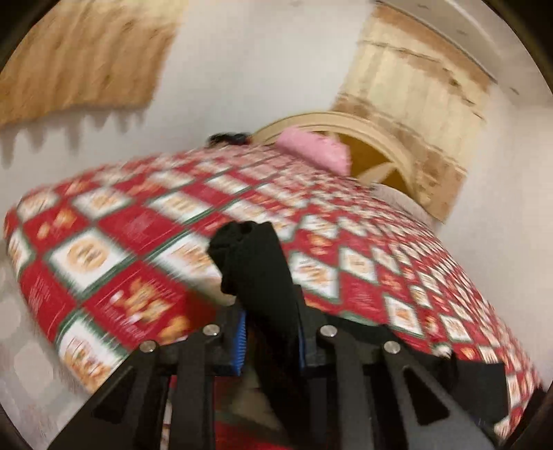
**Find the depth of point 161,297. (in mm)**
Estimated at 190 mm.

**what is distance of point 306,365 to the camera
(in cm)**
Approximately 6.4 cm.

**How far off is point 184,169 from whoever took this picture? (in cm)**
Estimated at 50.8 cm.

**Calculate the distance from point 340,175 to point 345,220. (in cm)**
Roughly 97.3 cm in a straight line.

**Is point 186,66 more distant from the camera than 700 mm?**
yes

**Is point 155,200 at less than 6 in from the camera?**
no

